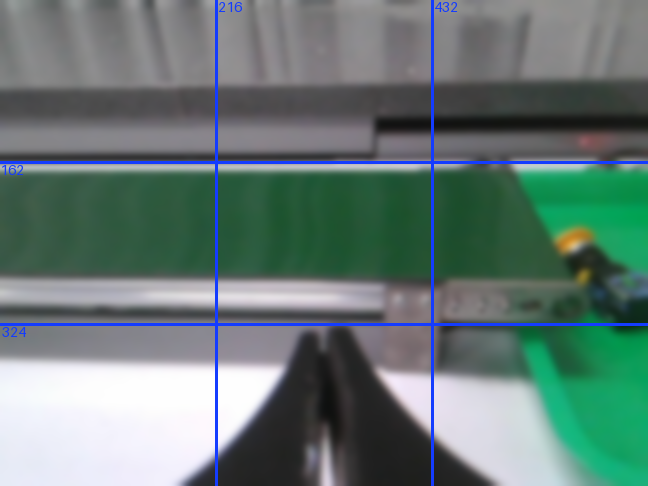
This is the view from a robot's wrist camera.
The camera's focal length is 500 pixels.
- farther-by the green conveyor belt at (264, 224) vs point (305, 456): 28.2 centimetres
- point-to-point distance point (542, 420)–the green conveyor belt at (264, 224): 21.0 centimetres
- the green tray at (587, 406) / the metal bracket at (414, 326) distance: 10.8 centimetres
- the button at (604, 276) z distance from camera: 34.6 centimetres
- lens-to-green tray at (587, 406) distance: 29.2 centimetres
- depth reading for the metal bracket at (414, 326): 30.2 centimetres
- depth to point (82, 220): 36.2 centimetres
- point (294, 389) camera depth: 8.6 centimetres
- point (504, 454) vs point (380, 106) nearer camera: point (504, 454)
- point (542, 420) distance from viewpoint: 28.8 centimetres
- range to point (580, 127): 57.9 centimetres
